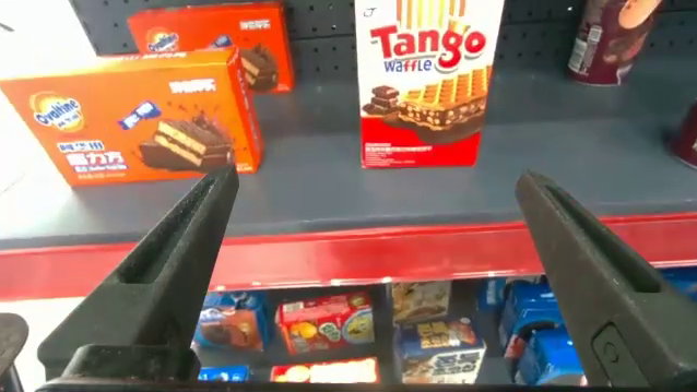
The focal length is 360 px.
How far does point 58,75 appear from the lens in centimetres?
26.5

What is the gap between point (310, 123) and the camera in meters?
0.394

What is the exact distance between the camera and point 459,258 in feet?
0.867

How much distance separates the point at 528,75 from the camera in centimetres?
46.0

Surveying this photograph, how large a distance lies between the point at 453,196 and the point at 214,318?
0.489 m

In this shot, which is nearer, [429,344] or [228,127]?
[228,127]

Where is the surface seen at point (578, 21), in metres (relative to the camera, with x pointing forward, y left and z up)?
(0.451, -0.293, 0.223)

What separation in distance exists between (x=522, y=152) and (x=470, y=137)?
0.216ft

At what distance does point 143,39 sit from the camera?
431 millimetres

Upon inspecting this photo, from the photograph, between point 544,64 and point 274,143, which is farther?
point 544,64

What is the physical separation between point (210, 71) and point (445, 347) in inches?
16.47

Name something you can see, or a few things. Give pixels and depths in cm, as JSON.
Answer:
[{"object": "red shelf lip", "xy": [436, 256], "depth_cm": 26.2}, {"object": "red-and-white wafer box", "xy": [430, 86], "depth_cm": 27.0}]

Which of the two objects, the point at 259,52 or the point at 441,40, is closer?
the point at 441,40

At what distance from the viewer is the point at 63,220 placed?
28.5 centimetres

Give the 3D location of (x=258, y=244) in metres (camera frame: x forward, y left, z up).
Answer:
(0.251, 0.064, -0.034)

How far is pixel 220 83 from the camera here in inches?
10.85

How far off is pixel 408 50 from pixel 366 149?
0.286 feet

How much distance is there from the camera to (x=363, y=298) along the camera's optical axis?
0.610m
